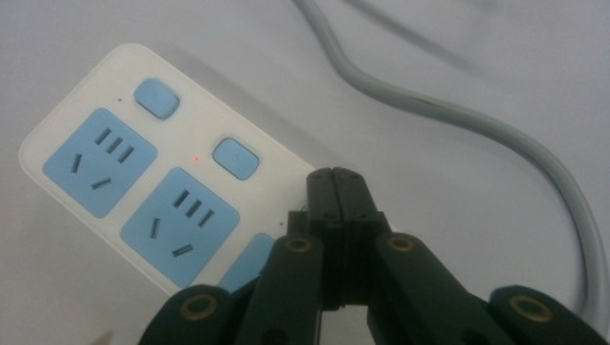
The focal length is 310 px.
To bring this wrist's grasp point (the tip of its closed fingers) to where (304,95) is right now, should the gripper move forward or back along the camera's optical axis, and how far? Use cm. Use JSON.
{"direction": "forward", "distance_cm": 4.8}

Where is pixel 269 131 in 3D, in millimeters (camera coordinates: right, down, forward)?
(-17, -20, 157)

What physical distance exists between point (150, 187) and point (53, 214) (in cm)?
6.7

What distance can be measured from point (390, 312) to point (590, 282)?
140 mm

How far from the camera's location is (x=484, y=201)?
5.93 inches

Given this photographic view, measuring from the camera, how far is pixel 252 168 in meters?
0.12

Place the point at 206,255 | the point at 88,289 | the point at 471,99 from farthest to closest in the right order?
the point at 471,99 → the point at 88,289 → the point at 206,255

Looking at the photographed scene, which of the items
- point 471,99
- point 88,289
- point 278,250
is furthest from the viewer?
point 471,99

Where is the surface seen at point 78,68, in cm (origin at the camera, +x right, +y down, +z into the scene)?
(-11.9, -5.5, 16.3)

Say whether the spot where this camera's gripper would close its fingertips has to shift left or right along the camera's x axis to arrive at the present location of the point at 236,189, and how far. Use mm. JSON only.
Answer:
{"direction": "left", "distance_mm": 35}

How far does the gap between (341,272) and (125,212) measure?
8.7cm

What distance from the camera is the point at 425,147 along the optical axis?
6.13 inches

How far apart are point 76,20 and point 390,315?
0.21 metres

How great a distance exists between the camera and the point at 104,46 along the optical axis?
6.51 inches

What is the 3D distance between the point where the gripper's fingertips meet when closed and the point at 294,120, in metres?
0.06

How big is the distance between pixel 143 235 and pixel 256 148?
5.4cm

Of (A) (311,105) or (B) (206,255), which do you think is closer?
(B) (206,255)

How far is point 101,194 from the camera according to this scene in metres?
0.12

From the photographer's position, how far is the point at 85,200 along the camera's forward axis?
0.12m

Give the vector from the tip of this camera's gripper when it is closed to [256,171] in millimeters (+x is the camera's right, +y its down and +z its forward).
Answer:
(-27, -7, 10)

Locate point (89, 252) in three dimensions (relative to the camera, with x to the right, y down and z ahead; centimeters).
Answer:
(-10.0, 3.7, 14.4)

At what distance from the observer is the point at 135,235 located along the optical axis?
4.59 inches

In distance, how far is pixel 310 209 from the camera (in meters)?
0.09

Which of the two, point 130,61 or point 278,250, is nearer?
point 278,250

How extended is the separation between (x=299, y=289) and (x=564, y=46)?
0.658 ft

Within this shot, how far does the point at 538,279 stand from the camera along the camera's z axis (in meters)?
0.14

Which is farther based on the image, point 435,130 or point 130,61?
point 435,130
